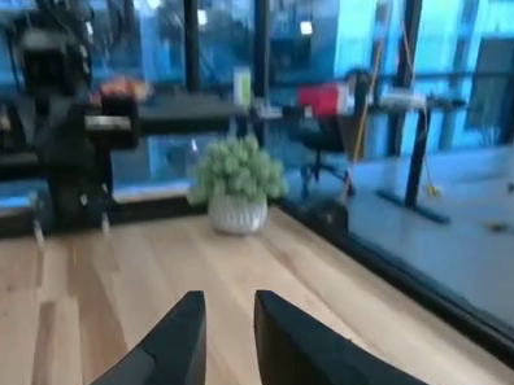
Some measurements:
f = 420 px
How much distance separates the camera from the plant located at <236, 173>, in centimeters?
Approximately 59.7 centimeters.
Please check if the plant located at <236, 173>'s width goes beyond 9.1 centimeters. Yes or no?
Yes.
